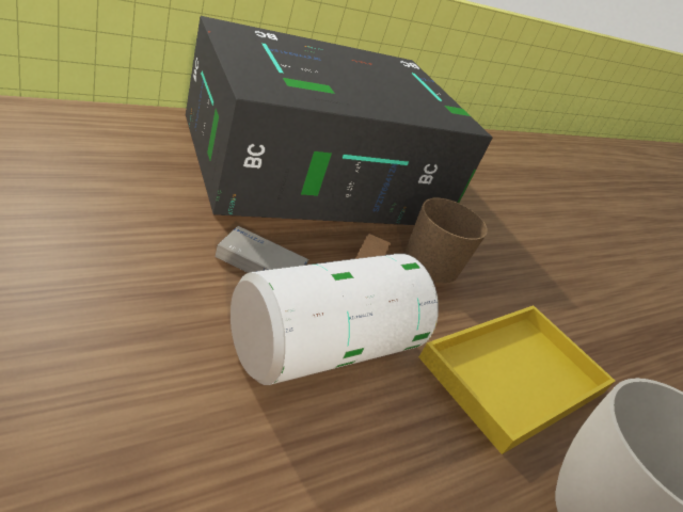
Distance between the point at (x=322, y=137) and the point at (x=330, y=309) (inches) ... 7.0 inches
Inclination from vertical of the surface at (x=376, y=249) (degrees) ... 90 degrees
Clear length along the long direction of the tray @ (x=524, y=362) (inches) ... 4.9 inches
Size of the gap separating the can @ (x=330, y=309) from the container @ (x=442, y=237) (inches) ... 2.7 inches
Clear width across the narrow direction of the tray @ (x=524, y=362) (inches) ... 3.1 inches
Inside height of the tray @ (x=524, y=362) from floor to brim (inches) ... 0.5 inches
